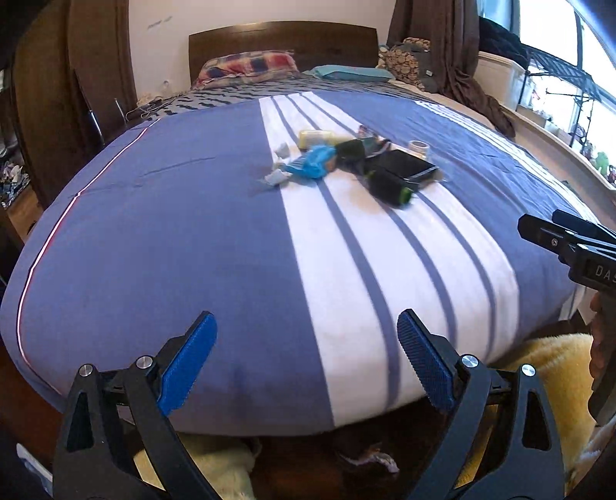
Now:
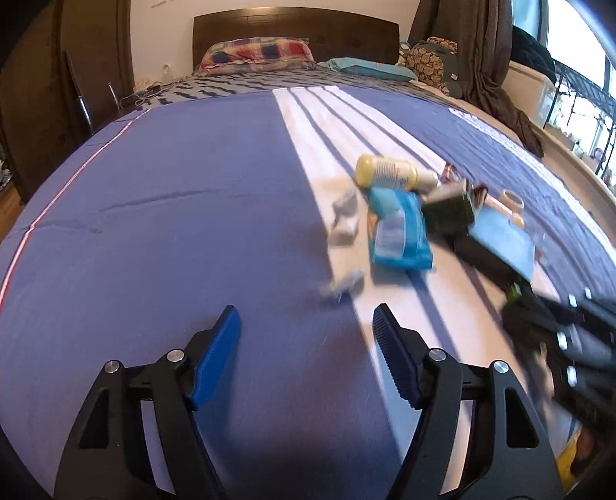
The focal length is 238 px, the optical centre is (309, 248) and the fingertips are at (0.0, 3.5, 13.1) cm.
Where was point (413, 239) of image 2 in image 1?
[309, 160]
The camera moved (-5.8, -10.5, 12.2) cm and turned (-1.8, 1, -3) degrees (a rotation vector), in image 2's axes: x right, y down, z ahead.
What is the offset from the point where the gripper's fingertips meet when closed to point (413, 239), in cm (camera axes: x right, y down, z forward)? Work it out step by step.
In image 1: (309, 160)
Lens distortion: small
Without the rotation = (309, 160) rotated by (1.8, -1, 3) degrees = (310, 151)
Parallax in x = 310 − 413 = -103 px
Pixels from centre = 310 − 309 = 1 px
Depth = (focal length × move right − pixels from centre × move ahead) ÷ parallax = (238 × (-5.8) − 1 × 12.2) ÷ (-103) = (-1380.4 − 12.2) ÷ (-103) = -1392.6 ÷ (-103) = 13.5 cm
Right of the camera ≈ 6.4 cm
Down from the camera ≈ -0.6 cm
From the fingertips = (right, down, depth) − fingertips = (6.4, -0.6, 13.5) − (0.0, 3.5, 13.1) = (6.4, -4.1, 0.4) cm
Would closing now pinch that exact spot? no
